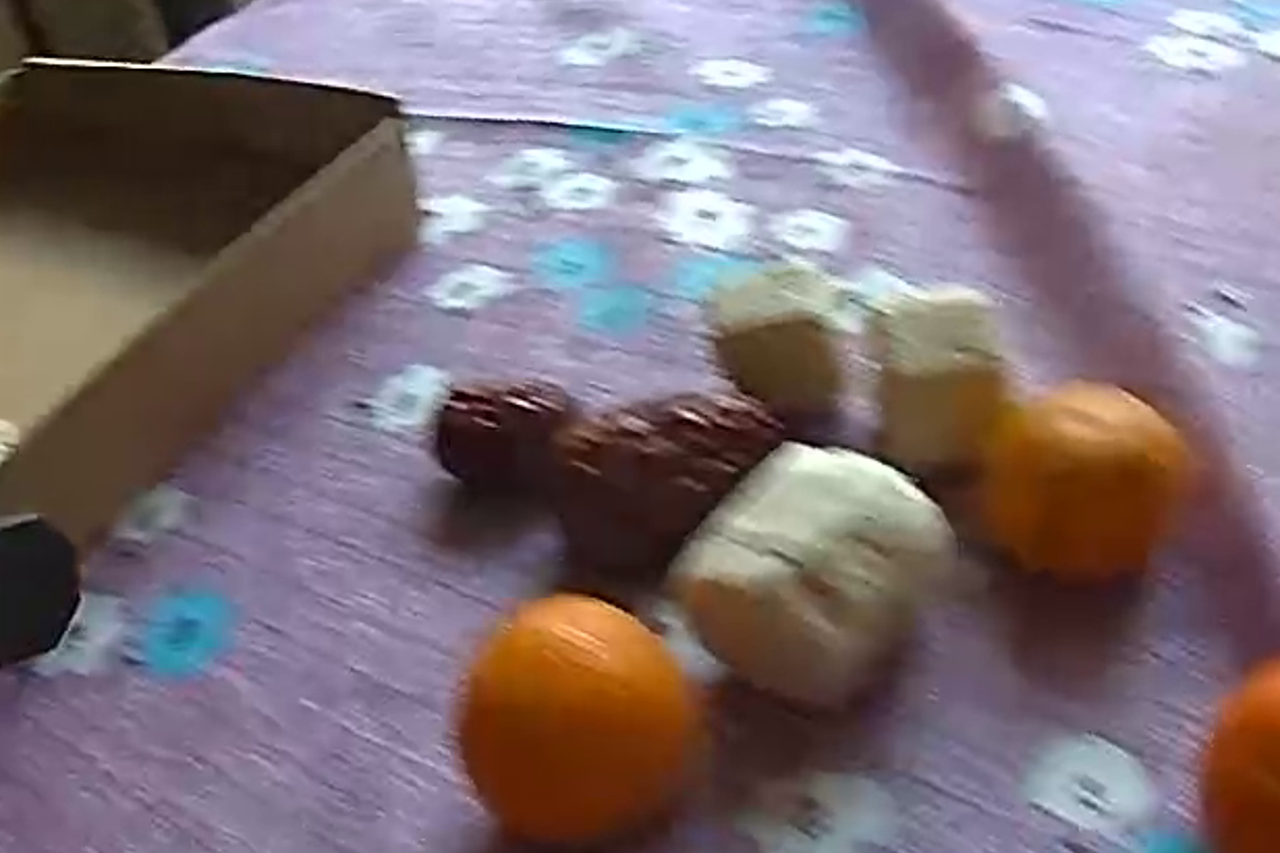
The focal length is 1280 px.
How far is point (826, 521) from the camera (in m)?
0.188
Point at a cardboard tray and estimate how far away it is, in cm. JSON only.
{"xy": [94, 245], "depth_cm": 32.9}
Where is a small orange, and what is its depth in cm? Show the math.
Position in the image: (577, 706)
Edge pixels: (518, 609), (628, 828)
Apparent size = sqrt((628 - 518)^2 + (828 - 609)^2) = 245 px
Physical size ≈ 3.5 cm
Depth = focal length * physical size / apparent size = 1280 * 3.5 / 245 = 18.3 cm
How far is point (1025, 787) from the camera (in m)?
0.188
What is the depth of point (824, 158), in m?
0.318
